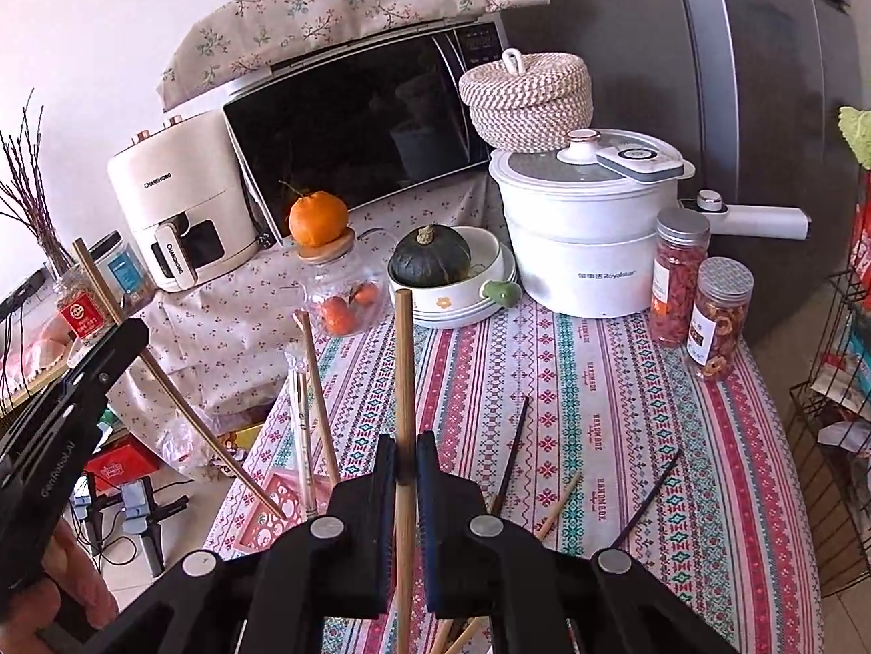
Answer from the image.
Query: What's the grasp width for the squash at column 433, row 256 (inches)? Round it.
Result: 4
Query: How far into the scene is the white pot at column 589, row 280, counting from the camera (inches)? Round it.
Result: 16
